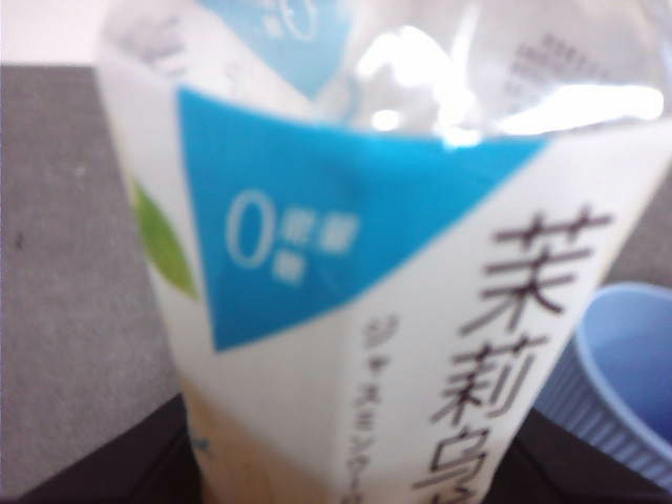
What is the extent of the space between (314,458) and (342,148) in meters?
0.041

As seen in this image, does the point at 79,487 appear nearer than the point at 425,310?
No

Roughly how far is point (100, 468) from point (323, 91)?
92 millimetres

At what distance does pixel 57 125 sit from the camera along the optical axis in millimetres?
410

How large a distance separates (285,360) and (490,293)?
24 mm

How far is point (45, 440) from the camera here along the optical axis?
0.730ft

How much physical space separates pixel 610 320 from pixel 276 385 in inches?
7.21

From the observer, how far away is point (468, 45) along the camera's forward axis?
129mm

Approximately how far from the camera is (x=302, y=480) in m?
0.063

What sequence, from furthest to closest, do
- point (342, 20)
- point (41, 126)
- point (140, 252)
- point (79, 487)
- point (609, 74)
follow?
point (41, 126) > point (140, 252) > point (609, 74) > point (342, 20) > point (79, 487)

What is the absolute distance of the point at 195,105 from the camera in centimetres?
4.5

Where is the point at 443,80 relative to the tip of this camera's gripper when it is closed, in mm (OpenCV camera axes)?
(26, -76, 4)

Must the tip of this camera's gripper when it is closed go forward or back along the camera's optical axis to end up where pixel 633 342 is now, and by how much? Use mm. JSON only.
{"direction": "forward", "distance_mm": 82}

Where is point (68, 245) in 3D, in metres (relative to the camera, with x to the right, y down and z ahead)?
(-0.180, -0.005, 0.313)

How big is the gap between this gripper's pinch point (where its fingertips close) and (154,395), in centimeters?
16.4

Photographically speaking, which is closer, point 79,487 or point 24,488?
point 79,487

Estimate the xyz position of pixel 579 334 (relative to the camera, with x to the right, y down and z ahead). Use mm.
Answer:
(83, 29, 168)

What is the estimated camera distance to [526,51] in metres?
0.136

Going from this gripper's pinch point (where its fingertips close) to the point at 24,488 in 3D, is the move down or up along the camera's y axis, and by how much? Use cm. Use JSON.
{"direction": "down", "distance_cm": 7.3}

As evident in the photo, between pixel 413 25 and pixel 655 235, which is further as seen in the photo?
pixel 655 235

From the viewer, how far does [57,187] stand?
0.352m

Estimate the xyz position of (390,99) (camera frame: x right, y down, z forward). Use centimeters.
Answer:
(1.3, -4.2, 13.2)

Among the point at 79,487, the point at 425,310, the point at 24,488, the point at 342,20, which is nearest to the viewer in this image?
the point at 425,310

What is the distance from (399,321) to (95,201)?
356 millimetres

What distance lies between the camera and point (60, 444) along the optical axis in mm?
222

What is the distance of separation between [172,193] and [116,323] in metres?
0.257

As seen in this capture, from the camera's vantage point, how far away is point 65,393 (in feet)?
0.789
